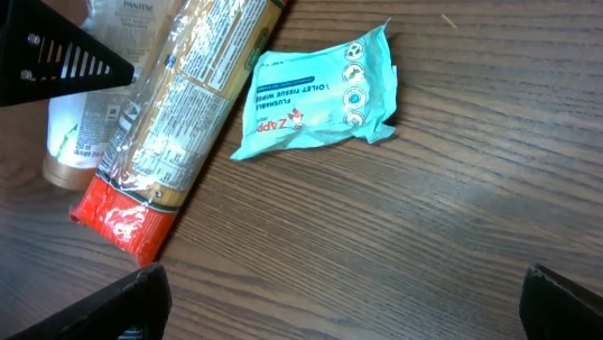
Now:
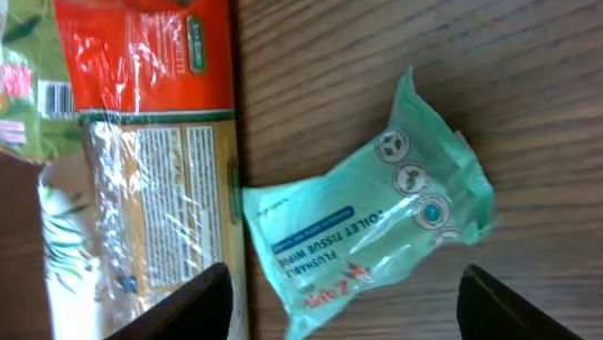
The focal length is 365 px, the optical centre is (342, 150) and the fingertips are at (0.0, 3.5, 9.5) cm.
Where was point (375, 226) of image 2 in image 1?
[320, 92]
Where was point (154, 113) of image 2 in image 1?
out of view
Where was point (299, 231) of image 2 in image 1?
[278, 83]
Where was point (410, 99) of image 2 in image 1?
[379, 32]
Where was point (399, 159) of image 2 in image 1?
[353, 60]
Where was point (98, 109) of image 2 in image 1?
out of view
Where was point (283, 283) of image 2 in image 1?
[251, 112]
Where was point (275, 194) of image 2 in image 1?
[277, 55]
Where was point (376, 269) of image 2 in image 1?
[305, 118]
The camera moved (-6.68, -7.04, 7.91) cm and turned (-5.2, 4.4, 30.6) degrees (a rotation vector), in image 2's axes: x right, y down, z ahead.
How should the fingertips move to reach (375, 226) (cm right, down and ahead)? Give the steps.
Same point in image 1: (320, 92)
Lens distortion: small
Without the rotation = (320, 92) rotated by (5.2, -4.4, -30.6) degrees = (256, 86)
Shift in y = 86 - 226 = -140 px
Pixels from centre = 86 - 150 = -64 px
Depth = (focal length × move down - pixels from centre × move ahead) / shift = (365 × (-7.04) - (-64) × 7.91) / (-140) = (-2569.6 - (-506.24)) / (-140) = -2063.36 / (-140) = 14.7 cm
Right of the camera = (x - centre x) × depth / focal length = (375 - 342) × 14.7 / 365 = 1.3 cm
Down from the camera = (y - centre y) × depth / focal length = (226 - 150) × 14.7 / 365 = 3.1 cm
From the fingertips = (right, down, depth) - fingertips = (1.3, 3.1, 14.7) - (0.0, 3.5, 9.5) = (1.3, -0.4, 5.2) cm
Between the fingers? no
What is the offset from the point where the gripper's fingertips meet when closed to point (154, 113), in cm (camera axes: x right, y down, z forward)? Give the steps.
Same point in image 1: out of view, so can't triangulate
Depth ≈ 15.8 cm
Right of the camera = (x - centre x) × depth / focal length = (154 - 342) × 15.8 / 365 = -8.1 cm
Down from the camera = (y - centre y) × depth / focal length = (113 - 150) × 15.8 / 365 = -1.6 cm
From the fingertips = (right, down, depth) - fingertips = (-8.1, -1.6, 15.8) - (0.0, 3.5, 9.5) = (-8.1, -5.1, 6.3) cm
Between the fingers? no
